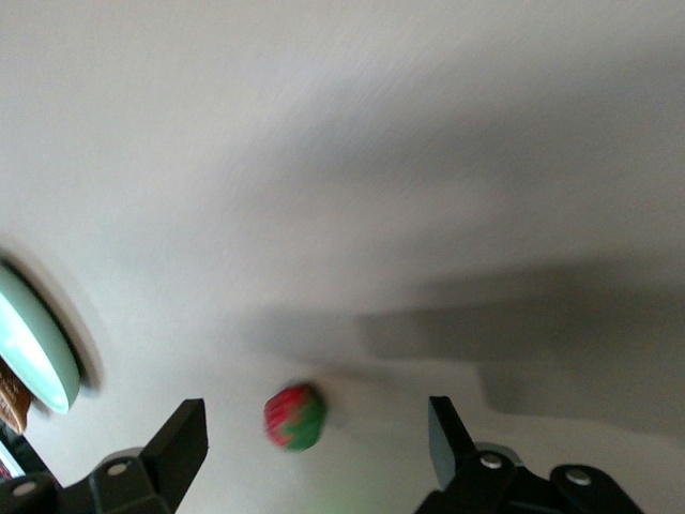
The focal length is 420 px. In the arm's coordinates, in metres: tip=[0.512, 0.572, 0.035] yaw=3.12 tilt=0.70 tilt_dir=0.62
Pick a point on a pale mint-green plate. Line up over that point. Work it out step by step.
Pale mint-green plate: pixel (50, 363)
Where the gripper would land: (365, 355)
Error right in the image ≈ -0.324 m
Error up in the image ≈ -0.143 m
Image right, in the arm's axes = (cos(yaw), sin(yaw)) = (cos(3.12), sin(3.12)) = (-1.000, 0.022)
Image up, in the arm's axes = (-sin(yaw), cos(yaw)) = (-0.022, -1.000)
Move = error right * image right + error up * image up = -0.324 * (-1.000, 0.022) + (-0.143) * (-0.022, -1.000) = (0.327, 0.136) m
New position = tip + move = (0.512, 0.572) + (0.327, 0.136) = (0.839, 0.708) m
Distance to move = sqrt(0.327^2 + 0.136^2) = 0.354 m
Lined up before the move (within 0.02 m)? 0.354 >= 0.02, so no
